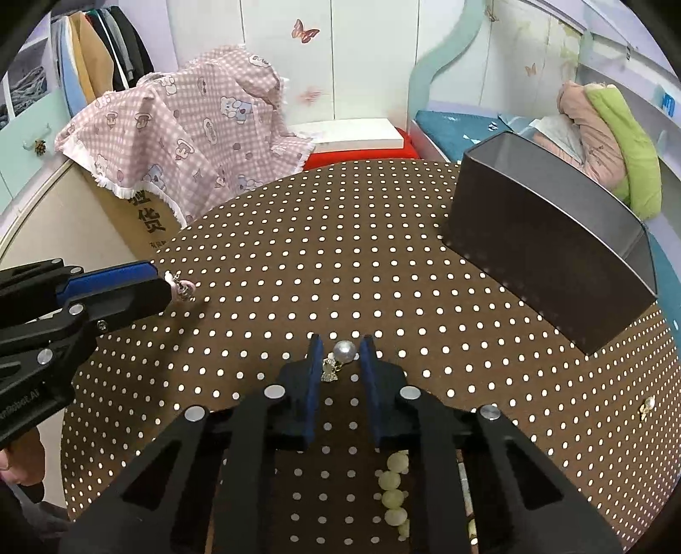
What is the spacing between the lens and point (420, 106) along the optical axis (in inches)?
42.51

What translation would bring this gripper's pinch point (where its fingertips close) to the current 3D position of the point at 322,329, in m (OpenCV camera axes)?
(-0.010, -0.009, 0.010)

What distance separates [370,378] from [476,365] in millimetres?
68

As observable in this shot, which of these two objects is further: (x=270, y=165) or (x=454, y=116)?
(x=454, y=116)

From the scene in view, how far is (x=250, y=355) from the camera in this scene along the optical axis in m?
0.131

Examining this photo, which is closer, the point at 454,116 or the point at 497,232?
the point at 497,232

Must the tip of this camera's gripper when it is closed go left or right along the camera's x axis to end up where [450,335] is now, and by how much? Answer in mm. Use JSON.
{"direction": "right", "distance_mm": 59}

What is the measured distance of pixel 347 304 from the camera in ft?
0.486

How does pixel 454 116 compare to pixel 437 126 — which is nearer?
pixel 437 126

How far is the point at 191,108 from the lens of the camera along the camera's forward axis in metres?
0.510

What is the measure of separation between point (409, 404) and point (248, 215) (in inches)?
7.33

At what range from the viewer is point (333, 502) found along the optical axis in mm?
84

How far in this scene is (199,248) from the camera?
183 mm

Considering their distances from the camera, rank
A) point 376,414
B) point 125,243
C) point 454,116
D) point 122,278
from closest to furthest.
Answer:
1. point 376,414
2. point 122,278
3. point 125,243
4. point 454,116

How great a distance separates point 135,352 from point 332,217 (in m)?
0.173

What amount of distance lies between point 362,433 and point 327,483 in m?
0.029

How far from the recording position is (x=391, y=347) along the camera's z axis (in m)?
0.130

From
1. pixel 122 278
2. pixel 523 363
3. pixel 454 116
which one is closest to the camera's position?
pixel 122 278

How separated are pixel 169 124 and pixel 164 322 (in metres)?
0.547

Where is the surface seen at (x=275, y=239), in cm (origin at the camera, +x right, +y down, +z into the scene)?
(-4.6, -2.7, 18.3)

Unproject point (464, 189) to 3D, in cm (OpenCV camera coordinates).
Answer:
(7.2, -5.1, 13.4)

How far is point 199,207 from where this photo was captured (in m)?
0.599

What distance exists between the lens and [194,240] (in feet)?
0.619

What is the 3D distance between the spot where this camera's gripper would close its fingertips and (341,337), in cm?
0.8

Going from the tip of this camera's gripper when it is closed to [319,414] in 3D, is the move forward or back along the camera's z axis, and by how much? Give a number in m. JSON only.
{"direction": "back", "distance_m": 0.018}

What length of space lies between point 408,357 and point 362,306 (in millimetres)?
39

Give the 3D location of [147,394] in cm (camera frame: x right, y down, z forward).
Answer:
(-11.3, 6.9, 11.3)
